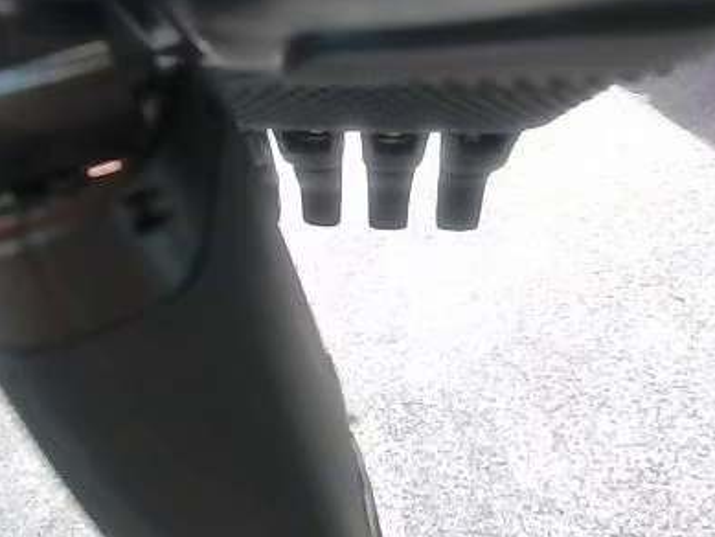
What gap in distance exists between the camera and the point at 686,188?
0.554 meters

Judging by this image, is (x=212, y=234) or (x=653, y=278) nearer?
(x=212, y=234)

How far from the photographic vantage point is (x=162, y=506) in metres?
0.071

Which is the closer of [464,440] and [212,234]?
[212,234]

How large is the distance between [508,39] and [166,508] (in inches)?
2.70

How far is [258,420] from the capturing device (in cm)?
7.1

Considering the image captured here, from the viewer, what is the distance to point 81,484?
2.69 inches

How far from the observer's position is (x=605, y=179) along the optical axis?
0.583m

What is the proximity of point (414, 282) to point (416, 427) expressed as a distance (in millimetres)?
149

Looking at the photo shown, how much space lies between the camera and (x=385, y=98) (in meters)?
0.069

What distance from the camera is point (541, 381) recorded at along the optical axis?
1.599 ft

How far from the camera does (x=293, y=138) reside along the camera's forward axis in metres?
0.110

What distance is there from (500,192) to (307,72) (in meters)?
0.574

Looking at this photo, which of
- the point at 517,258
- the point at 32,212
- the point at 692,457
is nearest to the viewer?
the point at 32,212

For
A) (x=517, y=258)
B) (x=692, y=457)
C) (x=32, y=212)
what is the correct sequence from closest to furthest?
(x=32, y=212)
(x=692, y=457)
(x=517, y=258)

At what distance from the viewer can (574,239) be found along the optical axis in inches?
21.74

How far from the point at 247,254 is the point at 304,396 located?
0.023m

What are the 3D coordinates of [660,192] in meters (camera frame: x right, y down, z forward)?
(0.305, -0.077, 0.559)

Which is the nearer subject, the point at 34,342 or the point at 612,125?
the point at 34,342

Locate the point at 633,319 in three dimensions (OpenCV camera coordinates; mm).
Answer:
(246, 45, 496)

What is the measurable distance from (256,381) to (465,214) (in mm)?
88

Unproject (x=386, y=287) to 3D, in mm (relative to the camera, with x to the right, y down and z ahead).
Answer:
(31, 20, 577)
